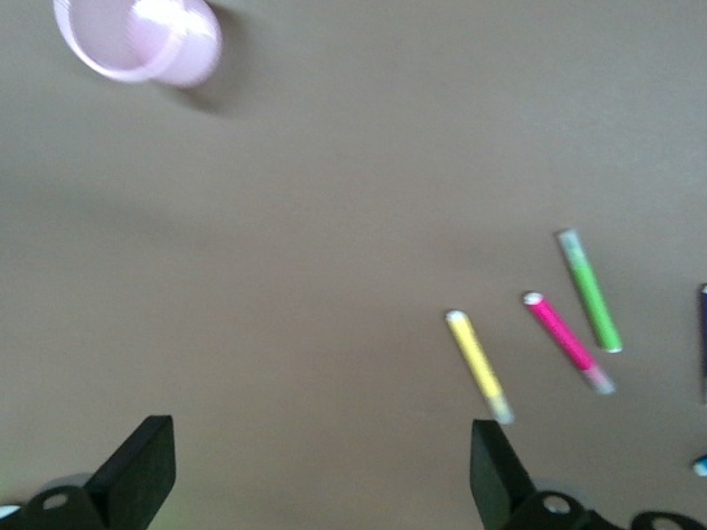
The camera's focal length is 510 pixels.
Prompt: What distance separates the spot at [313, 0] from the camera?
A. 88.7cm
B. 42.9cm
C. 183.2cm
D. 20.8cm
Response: B. 42.9cm

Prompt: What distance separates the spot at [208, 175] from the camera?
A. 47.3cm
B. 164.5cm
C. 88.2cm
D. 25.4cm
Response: A. 47.3cm

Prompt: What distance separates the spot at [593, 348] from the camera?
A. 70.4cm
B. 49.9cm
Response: B. 49.9cm

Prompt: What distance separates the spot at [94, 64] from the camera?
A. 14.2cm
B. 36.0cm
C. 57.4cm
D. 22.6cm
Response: B. 36.0cm

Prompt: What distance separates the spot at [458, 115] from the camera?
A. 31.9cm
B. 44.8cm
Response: B. 44.8cm

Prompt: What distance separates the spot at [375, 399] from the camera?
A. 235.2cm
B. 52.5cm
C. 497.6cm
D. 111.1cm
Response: B. 52.5cm

